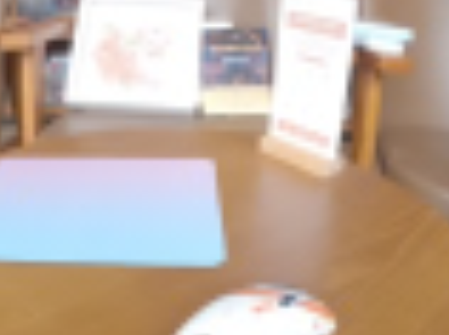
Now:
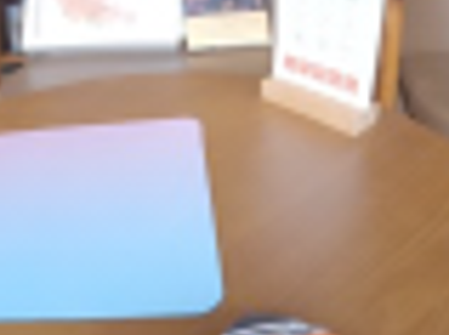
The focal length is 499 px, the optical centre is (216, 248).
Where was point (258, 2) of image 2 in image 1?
[263, 78]
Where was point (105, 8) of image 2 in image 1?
[135, 74]
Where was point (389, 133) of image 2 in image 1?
[351, 177]
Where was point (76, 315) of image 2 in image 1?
[131, 263]
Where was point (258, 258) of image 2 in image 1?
[250, 242]
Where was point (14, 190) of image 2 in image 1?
[82, 193]
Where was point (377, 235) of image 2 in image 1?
[331, 235]
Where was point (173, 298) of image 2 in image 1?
[194, 258]
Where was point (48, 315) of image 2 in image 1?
[112, 261]
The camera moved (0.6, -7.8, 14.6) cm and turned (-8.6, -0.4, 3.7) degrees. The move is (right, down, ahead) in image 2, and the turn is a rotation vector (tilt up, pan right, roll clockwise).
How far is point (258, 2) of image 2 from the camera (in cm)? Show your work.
In image 1: (263, 78)
Lens distortion: too large to triangulate
Depth ≈ 81.5 cm
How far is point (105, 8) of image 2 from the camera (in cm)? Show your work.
In image 1: (135, 74)
Lens distortion: too large to triangulate
Depth ≈ 81.7 cm
